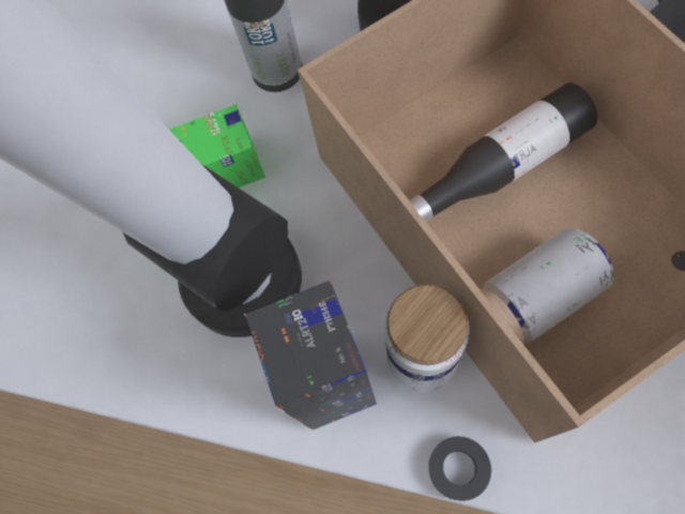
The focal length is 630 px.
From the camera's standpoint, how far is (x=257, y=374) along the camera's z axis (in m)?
0.676

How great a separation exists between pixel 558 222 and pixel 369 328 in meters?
0.242

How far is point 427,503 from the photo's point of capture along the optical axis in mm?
1335

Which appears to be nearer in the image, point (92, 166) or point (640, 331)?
point (92, 166)

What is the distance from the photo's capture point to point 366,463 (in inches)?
24.97

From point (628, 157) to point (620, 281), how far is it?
151 mm

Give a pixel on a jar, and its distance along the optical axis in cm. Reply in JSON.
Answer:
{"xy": [425, 336], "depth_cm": 52.2}

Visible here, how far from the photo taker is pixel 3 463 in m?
1.447

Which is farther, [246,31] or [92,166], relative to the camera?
[246,31]

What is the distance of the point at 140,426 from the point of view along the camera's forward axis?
144.7 cm

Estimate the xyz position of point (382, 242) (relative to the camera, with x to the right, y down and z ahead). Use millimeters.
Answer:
(46, -16, 715)

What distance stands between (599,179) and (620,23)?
0.564ft

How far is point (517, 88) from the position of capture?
2.512ft

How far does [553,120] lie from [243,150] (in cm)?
33.9

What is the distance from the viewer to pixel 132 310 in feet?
2.345

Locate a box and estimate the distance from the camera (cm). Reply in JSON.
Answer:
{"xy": [310, 358], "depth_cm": 47.2}

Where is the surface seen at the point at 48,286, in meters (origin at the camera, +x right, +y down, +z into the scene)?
(-0.344, 0.034, 0.735)

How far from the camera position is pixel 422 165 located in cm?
74.1

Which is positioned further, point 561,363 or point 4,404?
point 4,404
